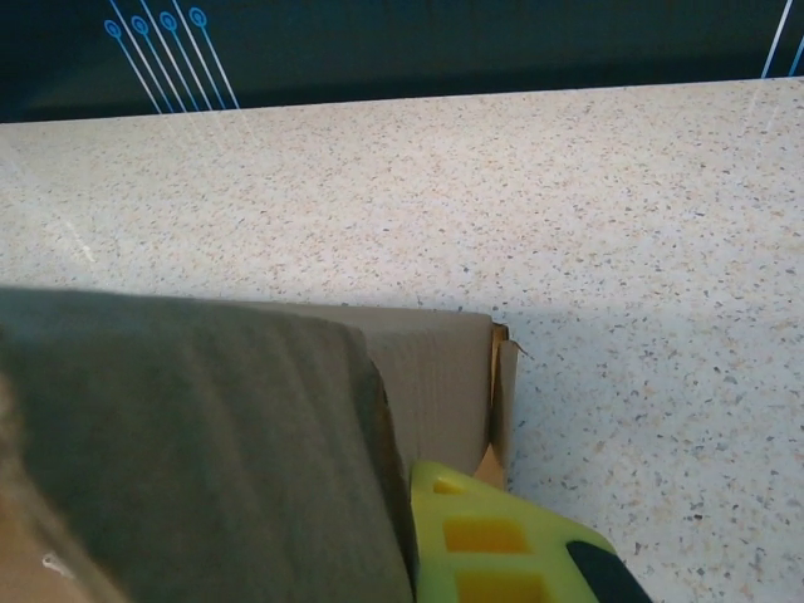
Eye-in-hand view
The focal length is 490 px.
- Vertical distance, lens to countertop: 8.7 in
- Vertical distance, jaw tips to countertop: 5.1 in
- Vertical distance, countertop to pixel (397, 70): 0.6 in
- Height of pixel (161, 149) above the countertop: 0.0 in
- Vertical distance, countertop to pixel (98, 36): 3.2 in
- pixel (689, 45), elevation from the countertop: 0.7 in
